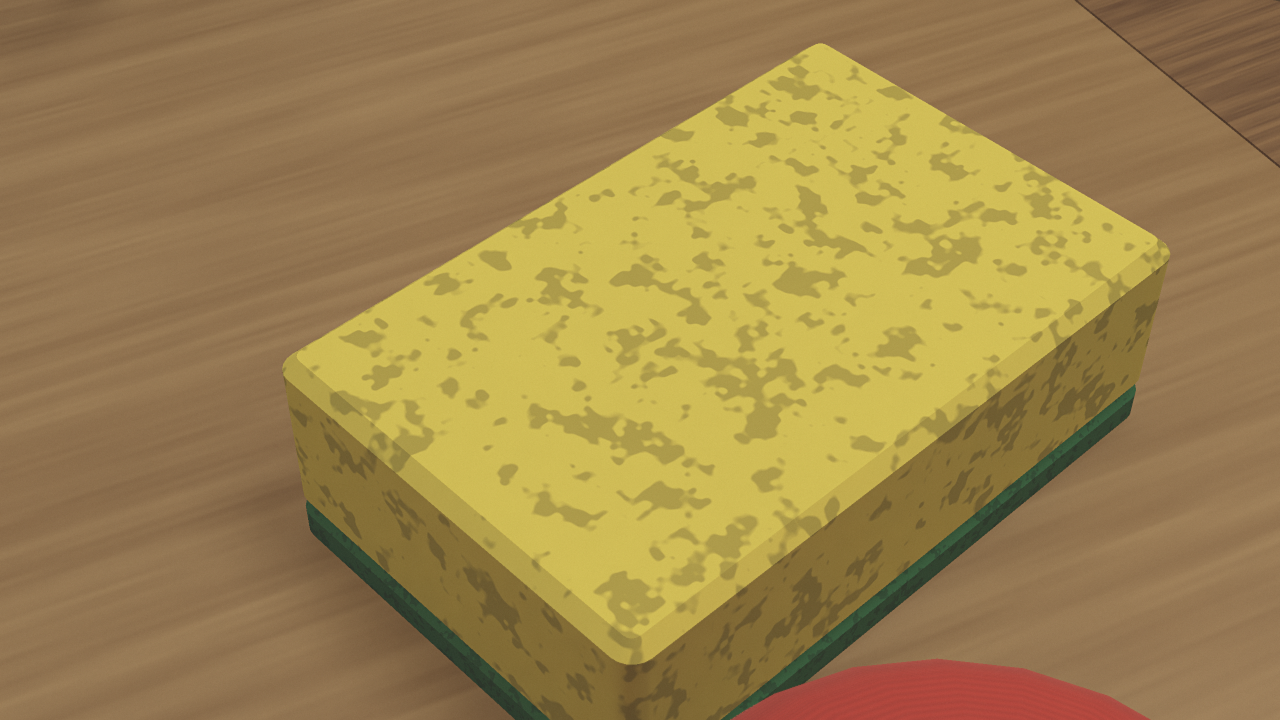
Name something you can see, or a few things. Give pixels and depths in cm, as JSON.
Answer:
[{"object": "sponge", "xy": [722, 398], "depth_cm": 24.3}]

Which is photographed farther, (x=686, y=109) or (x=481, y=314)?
(x=686, y=109)

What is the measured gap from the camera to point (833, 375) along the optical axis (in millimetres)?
246

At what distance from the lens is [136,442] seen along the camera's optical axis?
0.283 m

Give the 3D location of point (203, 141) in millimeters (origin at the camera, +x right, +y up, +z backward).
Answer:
(-72, 36, -331)

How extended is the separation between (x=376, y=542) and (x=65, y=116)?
0.122 meters

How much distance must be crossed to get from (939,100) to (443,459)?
13.9 cm

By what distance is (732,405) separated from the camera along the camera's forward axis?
24.3 centimetres

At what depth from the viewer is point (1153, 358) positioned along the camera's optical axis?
0.968ft

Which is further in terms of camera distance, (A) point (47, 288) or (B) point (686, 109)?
(B) point (686, 109)

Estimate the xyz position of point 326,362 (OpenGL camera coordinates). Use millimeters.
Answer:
(-39, 0, -248)

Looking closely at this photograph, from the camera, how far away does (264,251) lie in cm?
31.2

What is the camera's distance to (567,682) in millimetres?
230

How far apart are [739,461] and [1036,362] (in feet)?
0.139

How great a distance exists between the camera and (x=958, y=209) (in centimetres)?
26.9

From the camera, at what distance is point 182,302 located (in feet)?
0.995

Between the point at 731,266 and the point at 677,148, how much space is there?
0.025 metres

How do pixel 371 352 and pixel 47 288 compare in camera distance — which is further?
pixel 47 288
